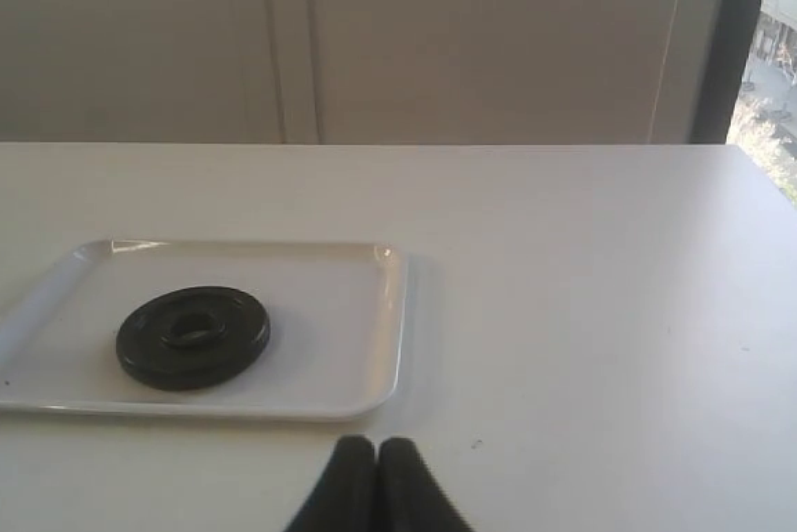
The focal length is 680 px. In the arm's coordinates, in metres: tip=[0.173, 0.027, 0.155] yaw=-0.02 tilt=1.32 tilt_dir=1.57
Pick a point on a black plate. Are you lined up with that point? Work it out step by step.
Black plate: pixel (194, 336)
Going straight down, the gripper lands: below the picture
Gap right in the picture ≈ -0.119 m
Gap up in the picture ≈ 0.261 m
Picture right, in the arm's axes = (cos(yaw), sin(yaw)) = (cos(-0.02), sin(-0.02)) = (1.000, -0.020)
Picture up, in the arm's axes = (-sin(yaw), cos(yaw)) = (0.020, 1.000)
Move = gap right × picture right + gap up × picture up = -0.119 × (1.000, -0.020) + 0.261 × (0.020, 1.000) = (-0.114, 0.263) m
Goal = tip + move = (0.173, 0.027) + (-0.114, 0.263) = (0.059, 0.290) m
Distance to move = √((-0.114)² + 0.263²) = 0.287 m
Lined up (within 0.02 m)? 0.287 ≥ 0.02, so no
